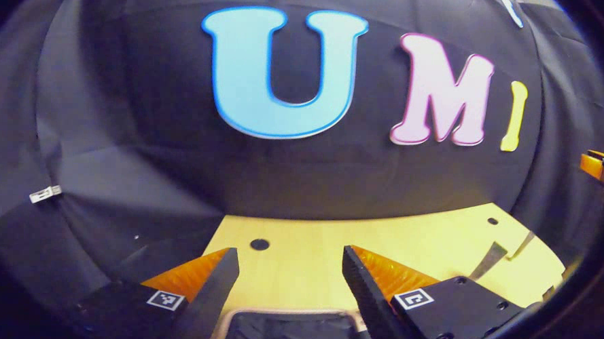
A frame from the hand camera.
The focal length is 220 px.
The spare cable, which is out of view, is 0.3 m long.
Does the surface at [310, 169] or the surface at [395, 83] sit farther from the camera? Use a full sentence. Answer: In this photo, of the surface at [310, 169] and the surface at [395, 83], the more distant one is the surface at [310, 169].
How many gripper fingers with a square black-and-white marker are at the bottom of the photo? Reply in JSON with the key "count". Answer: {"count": 2}
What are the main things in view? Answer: Big letters, dark cloth, a light wooden table, gripper fingers
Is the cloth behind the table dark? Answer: Yes, it is.
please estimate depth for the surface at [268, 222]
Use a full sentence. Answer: Looking through the camera, the surface at [268, 222] is about 26.3 in away.
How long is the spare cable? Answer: 0.3 m
